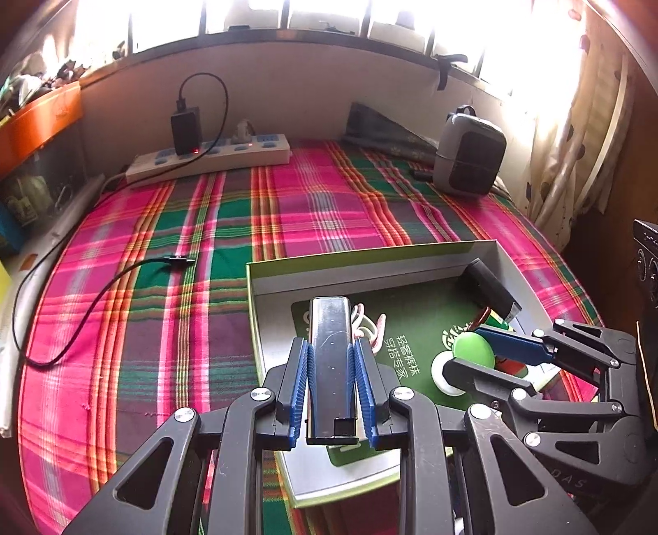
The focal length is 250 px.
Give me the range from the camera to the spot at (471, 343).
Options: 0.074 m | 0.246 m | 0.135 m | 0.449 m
0.135 m
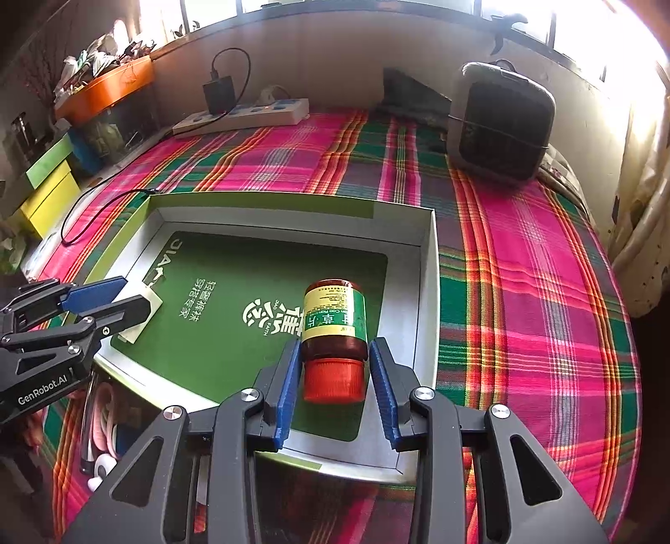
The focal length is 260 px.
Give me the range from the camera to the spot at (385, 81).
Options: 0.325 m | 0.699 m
0.325 m
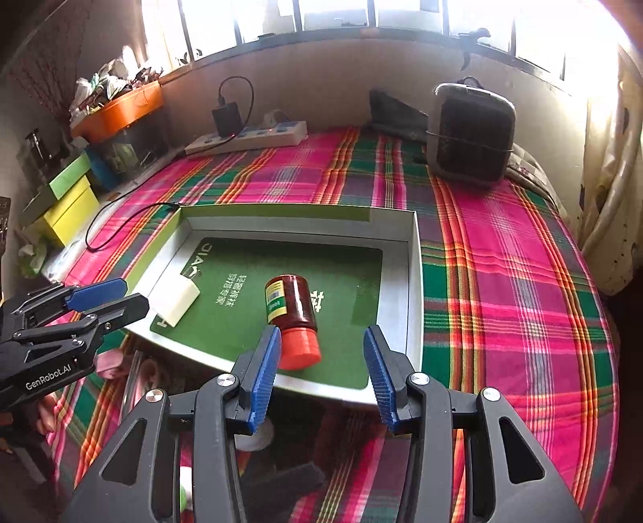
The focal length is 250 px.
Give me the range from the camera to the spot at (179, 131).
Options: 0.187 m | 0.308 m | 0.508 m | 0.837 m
0.508 m
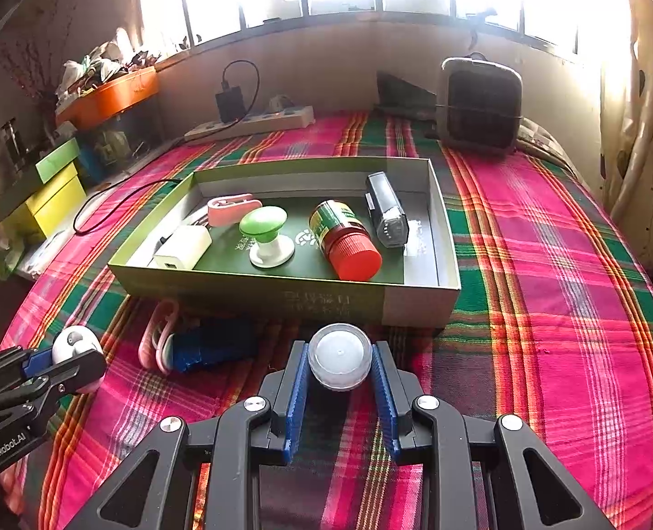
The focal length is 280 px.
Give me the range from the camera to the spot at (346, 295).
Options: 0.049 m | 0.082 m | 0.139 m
0.139 m
